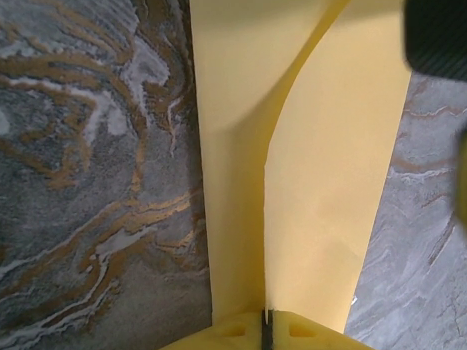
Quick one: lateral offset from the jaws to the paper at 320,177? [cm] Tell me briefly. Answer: Something like 1.4 centimetres to the right.
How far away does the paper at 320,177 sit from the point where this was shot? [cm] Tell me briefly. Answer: 9.8 centimetres or so.
